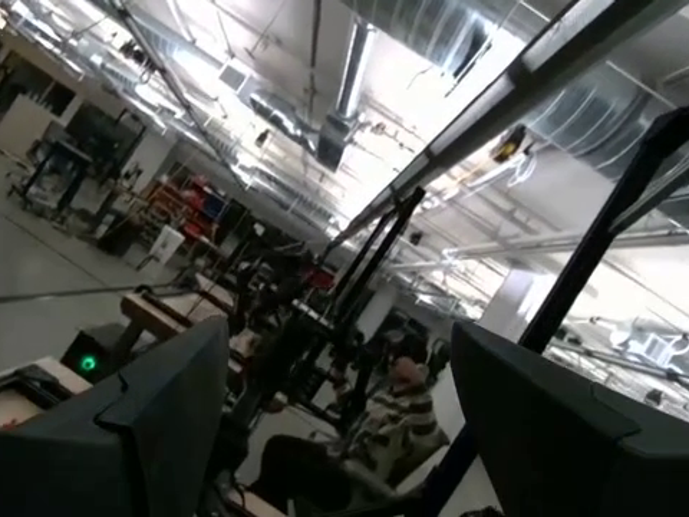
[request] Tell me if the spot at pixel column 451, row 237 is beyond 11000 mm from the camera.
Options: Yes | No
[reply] No
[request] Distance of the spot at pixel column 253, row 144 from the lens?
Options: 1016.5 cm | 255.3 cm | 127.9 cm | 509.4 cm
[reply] 509.4 cm
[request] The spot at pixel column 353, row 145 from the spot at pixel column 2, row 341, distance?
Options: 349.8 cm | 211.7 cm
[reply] 349.8 cm
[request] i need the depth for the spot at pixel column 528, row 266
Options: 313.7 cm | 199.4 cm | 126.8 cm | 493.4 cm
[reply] 493.4 cm
